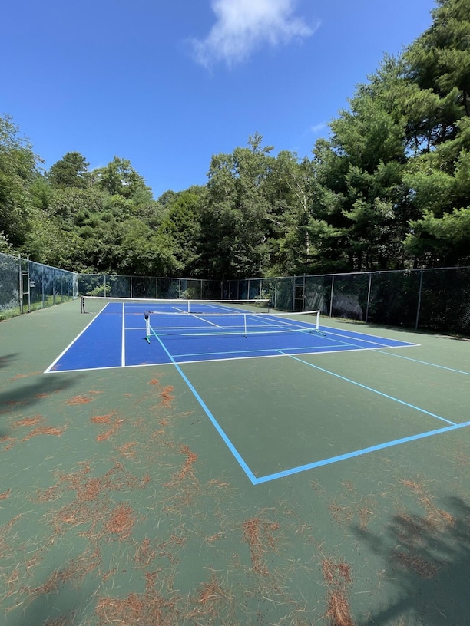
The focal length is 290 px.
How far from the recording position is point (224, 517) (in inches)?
86.7

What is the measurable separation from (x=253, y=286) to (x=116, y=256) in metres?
15.9

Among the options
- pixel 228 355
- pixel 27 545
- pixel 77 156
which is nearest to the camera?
pixel 27 545

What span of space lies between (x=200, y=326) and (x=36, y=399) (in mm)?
8675

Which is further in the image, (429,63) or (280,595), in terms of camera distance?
(429,63)

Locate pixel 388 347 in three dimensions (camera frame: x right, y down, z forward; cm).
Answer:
(488, 108, 937)

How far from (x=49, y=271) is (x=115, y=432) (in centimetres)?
2024

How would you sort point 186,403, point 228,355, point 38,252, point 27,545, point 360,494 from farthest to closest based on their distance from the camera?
point 38,252
point 228,355
point 186,403
point 360,494
point 27,545

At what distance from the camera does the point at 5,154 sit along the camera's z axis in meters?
16.3

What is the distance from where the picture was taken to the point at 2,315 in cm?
1204

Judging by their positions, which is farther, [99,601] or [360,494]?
[360,494]

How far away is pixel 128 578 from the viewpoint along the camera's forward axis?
170 cm

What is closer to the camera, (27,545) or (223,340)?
(27,545)

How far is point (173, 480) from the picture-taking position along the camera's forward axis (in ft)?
8.58

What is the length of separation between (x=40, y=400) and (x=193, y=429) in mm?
2469

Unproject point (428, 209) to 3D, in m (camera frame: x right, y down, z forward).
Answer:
(9.12, -4.87, 13.93)

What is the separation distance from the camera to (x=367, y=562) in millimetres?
1866

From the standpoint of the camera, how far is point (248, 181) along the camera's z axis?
30.5 meters

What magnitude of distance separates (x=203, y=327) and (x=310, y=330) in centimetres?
458

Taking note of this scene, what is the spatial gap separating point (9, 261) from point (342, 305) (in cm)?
1782

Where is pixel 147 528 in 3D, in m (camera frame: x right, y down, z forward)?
(-0.62, 1.53, 2.07)

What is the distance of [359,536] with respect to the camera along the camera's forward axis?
2087 millimetres

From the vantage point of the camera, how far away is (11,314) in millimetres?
12969
